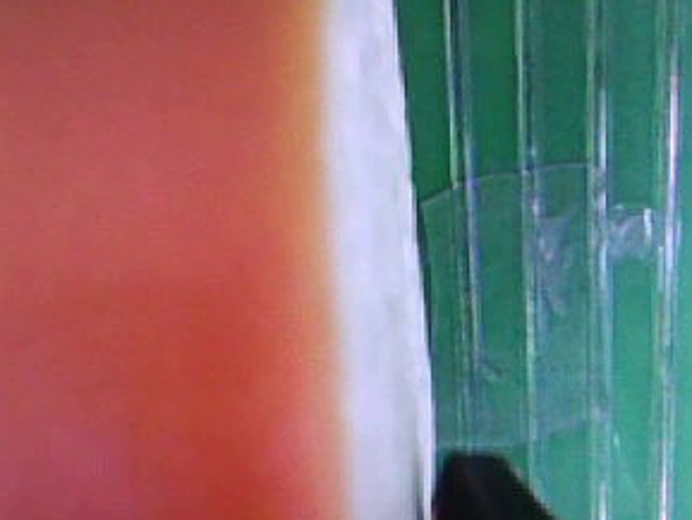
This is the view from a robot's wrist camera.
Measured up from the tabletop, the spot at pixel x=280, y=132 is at 12.8 centimetres.
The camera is 18.2 centimetres above the tabletop.
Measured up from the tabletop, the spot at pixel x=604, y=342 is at 0.0 centimetres.
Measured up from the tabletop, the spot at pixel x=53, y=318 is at 13.3 centimetres.
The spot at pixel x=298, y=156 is 12.8 centimetres above the tabletop.
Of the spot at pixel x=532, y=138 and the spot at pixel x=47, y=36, the spot at pixel x=532, y=138 is lower.
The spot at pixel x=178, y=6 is 12.4 centimetres above the tabletop.
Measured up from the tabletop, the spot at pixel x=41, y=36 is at 12.6 centimetres.
